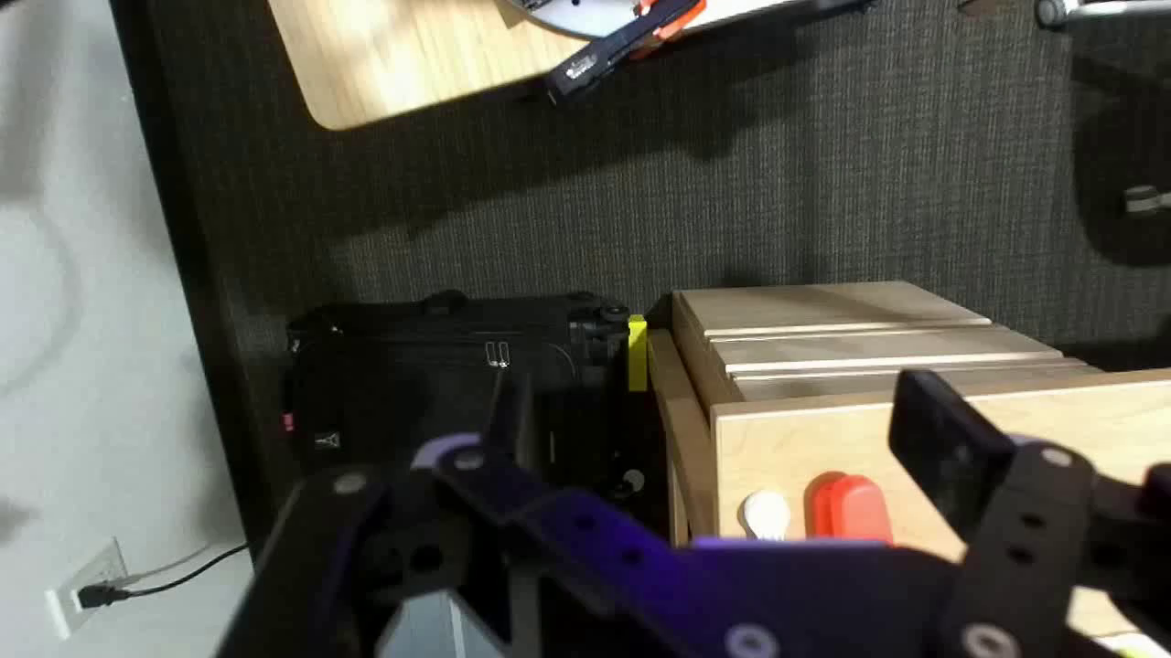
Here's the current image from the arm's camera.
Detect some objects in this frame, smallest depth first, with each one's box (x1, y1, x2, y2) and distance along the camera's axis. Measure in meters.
- light wooden table: [270, 0, 788, 130]; 0.448 m
- black handheld tool: [545, 0, 699, 104]; 0.450 m
- red plastic object: [810, 474, 893, 543]; 0.457 m
- wooden drawer cabinet: [650, 306, 1171, 635]; 0.481 m
- white wall outlet: [45, 538, 127, 640]; 0.877 m
- black suitcase: [284, 291, 629, 489]; 1.077 m
- yellow object: [628, 314, 648, 392]; 1.174 m

